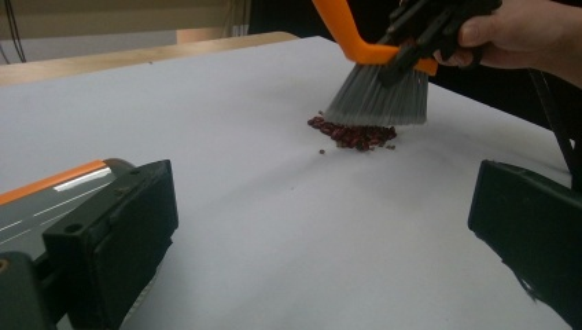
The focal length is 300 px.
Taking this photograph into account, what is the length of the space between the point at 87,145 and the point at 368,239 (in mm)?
247

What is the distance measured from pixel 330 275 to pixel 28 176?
226 millimetres

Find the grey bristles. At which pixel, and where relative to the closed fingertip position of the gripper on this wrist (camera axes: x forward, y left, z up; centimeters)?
[378,103], offset (18.2, -7.6, 6.2)

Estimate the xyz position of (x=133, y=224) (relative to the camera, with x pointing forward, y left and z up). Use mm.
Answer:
(68, 36, -14)

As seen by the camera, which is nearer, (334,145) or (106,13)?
(334,145)

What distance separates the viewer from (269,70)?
462mm

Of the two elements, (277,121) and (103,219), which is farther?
(277,121)

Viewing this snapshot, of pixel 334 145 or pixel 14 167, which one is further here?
pixel 334 145

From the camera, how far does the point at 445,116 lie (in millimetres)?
448

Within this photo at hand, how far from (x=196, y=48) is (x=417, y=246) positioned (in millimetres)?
476

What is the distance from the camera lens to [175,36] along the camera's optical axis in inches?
62.03

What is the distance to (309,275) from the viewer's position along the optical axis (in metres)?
0.195

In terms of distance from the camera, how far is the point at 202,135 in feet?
0.971

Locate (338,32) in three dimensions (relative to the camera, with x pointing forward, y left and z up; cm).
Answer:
(25.3, -4.0, 11.3)

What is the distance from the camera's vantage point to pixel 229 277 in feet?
0.605

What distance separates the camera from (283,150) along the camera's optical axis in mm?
299

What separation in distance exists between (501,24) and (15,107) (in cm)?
45.5

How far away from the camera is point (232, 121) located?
0.326 metres
